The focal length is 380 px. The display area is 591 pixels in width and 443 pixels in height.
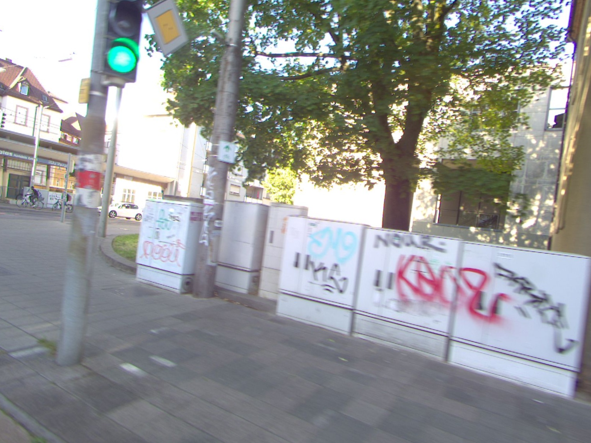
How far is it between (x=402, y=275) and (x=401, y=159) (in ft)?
16.0

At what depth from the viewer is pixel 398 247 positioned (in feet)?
15.2

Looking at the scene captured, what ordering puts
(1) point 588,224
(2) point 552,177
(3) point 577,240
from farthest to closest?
(2) point 552,177 > (3) point 577,240 > (1) point 588,224

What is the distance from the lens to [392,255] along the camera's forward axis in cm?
464

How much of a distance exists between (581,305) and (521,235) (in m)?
20.1

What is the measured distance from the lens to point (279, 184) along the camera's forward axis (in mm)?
36098

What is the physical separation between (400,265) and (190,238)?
3329 mm

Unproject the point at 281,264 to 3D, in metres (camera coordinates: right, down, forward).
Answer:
(-0.21, 0.65, 5.91)

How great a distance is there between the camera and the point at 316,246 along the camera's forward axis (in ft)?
17.0

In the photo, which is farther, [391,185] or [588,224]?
[391,185]

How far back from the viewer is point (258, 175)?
33.8ft

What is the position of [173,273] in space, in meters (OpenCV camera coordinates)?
(-1.97, 0.82, 6.16)

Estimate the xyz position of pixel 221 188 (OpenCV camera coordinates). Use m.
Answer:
(-1.13, -0.49, 5.89)

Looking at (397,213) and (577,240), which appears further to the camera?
(397,213)

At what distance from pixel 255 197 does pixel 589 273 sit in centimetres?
5790

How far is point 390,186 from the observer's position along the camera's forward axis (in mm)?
9150

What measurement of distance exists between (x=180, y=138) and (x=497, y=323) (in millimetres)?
46079

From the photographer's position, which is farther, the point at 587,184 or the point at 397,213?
the point at 397,213

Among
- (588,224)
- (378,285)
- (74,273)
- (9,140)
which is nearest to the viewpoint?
(378,285)

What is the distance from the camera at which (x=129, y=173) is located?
4097 cm

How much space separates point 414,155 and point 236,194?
48.5m

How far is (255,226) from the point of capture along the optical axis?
620 cm

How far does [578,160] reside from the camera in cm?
803
